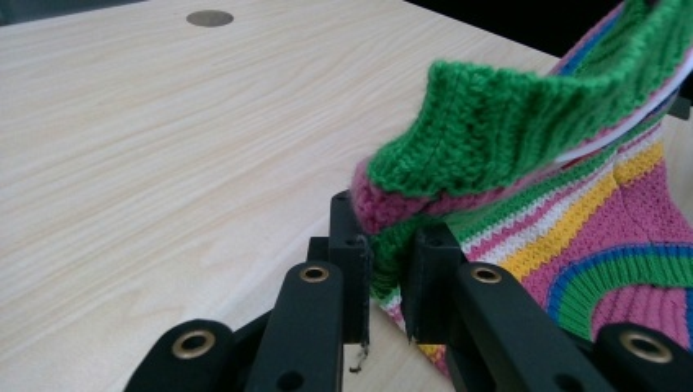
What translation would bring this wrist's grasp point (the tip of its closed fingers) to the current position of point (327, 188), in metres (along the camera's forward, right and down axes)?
(0.111, -0.022, -0.012)

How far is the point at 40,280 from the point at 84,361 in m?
0.05

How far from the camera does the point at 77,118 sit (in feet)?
0.82

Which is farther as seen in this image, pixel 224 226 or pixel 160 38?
pixel 160 38

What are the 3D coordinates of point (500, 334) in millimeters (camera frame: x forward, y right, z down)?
(56, 24, 22)

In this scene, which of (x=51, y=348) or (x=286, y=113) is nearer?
(x=51, y=348)

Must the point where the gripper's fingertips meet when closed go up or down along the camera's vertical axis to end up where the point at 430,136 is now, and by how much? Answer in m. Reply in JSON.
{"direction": "up", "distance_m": 0.021}

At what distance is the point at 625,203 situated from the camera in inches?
8.42

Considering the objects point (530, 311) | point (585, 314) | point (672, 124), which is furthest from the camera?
point (672, 124)

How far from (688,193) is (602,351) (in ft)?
0.94

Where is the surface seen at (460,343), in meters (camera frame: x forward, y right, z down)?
(0.073, 0.024, 0.031)

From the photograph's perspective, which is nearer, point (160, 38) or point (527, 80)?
point (527, 80)

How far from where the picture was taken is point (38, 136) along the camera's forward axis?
23.2 cm

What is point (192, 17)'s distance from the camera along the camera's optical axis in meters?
0.39

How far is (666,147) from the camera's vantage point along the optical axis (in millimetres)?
291

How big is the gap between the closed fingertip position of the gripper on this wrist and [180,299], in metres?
0.11

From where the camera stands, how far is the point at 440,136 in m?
0.08

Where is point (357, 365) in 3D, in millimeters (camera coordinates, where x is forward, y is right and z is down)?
(152, 4, 73)

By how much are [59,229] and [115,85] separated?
14.7cm

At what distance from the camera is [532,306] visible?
0.206 feet

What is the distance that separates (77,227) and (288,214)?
0.11 m

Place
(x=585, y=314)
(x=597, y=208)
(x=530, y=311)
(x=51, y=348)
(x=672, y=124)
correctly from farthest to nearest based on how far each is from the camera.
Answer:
(x=672, y=124) → (x=597, y=208) → (x=585, y=314) → (x=51, y=348) → (x=530, y=311)

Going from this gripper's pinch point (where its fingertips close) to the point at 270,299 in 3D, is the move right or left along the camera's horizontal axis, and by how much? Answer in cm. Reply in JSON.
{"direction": "left", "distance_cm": 4.6}

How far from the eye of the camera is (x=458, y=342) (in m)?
0.07

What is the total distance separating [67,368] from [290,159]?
0.507ft

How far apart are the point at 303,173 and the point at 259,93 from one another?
103 millimetres

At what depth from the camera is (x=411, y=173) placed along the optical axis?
81 millimetres
